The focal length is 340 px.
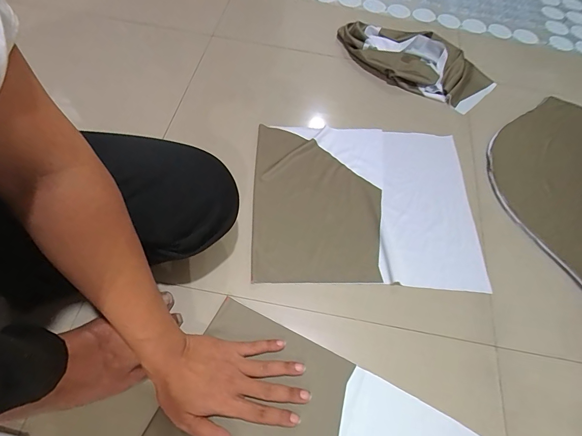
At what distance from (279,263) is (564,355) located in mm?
431

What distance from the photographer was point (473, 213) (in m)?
0.605

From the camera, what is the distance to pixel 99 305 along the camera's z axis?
1.152ft

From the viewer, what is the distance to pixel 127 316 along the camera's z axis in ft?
1.179

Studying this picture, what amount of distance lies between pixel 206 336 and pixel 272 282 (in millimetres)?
122

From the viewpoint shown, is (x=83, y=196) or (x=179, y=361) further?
(x=179, y=361)

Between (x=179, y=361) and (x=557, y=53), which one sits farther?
(x=557, y=53)

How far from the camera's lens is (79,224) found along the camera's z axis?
30.0 centimetres

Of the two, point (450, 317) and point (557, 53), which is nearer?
point (450, 317)

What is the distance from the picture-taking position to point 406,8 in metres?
0.890

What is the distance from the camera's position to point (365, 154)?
64.6 cm

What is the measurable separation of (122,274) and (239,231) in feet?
0.775

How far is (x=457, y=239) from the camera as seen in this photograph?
571mm

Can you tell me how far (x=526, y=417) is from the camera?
1.473 feet

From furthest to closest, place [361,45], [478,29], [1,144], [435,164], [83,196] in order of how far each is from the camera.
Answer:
[478,29] > [361,45] > [435,164] > [83,196] > [1,144]

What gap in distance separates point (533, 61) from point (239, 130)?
85.6 centimetres

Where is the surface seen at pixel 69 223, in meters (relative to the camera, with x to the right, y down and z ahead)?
(-0.195, 0.005, 0.297)

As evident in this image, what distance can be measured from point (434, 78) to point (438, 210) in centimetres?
33.1

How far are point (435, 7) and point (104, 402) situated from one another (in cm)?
116.3

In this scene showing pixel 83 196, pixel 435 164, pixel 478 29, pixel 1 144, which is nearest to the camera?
pixel 1 144

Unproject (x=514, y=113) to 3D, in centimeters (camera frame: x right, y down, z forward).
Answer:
(46.5, -21.8, 70.1)

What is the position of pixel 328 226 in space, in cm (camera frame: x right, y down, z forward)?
(6.3, 1.5, 56.7)

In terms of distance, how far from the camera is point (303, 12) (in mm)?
885
